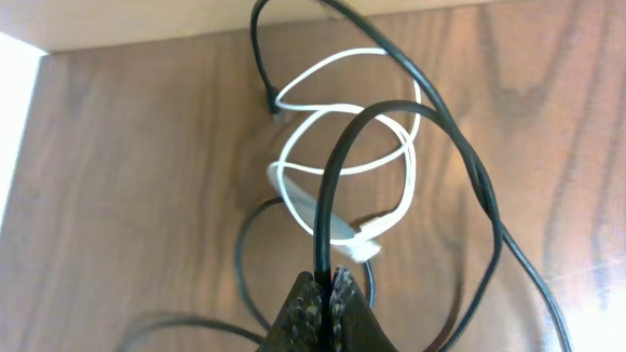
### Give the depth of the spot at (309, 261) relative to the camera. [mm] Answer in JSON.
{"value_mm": 282}

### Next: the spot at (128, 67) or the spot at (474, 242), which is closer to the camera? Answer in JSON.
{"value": "spot at (474, 242)"}

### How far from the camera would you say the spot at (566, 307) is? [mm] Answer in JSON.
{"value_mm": 215}

